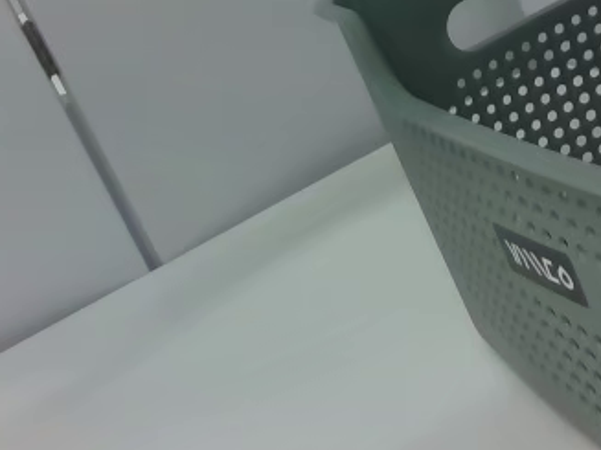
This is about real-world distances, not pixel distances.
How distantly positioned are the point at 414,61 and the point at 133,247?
35.1cm

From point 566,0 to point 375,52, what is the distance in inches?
5.92

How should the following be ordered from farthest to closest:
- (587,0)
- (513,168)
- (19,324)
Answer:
(19,324) > (587,0) > (513,168)

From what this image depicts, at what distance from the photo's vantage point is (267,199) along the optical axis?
33.65 inches

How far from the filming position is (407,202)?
29.49 inches

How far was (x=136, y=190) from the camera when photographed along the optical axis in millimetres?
825

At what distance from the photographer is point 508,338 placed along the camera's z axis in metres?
0.512

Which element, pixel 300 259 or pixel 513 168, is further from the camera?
pixel 300 259

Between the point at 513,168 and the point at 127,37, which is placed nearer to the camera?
the point at 513,168

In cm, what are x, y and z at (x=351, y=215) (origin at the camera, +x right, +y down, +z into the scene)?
(3.5, -0.6, 76.8)

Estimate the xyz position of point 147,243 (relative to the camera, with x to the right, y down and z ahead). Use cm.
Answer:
(-11.5, 1.4, 83.9)

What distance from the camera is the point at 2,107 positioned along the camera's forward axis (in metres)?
0.776

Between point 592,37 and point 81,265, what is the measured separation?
42.1cm

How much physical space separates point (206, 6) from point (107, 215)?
0.172 meters

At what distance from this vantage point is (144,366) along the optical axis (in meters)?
0.705

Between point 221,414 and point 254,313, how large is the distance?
98mm

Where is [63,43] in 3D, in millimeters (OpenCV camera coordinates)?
(-167, -128, 772)

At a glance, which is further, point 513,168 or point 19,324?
point 19,324

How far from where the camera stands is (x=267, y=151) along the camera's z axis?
843mm

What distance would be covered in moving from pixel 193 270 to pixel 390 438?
0.295m

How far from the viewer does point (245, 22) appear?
0.804 m

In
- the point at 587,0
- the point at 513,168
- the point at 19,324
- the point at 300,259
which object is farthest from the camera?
the point at 19,324

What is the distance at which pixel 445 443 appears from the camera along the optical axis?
0.519 meters
